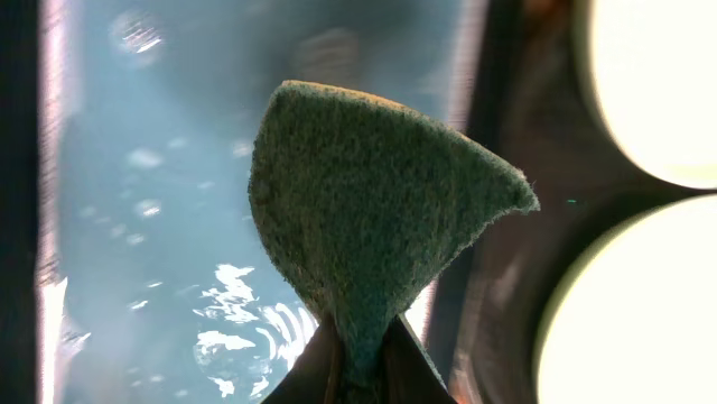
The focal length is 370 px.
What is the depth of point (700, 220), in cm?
19.8
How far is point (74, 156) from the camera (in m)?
0.151
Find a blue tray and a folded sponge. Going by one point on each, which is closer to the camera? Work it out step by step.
Blue tray: at (147, 225), depth ≈ 16.0 cm
Folded sponge: at (370, 214), depth ≈ 7.9 cm
Comparison: 7.9 < 16.0
Answer: folded sponge
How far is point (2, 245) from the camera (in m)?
0.136
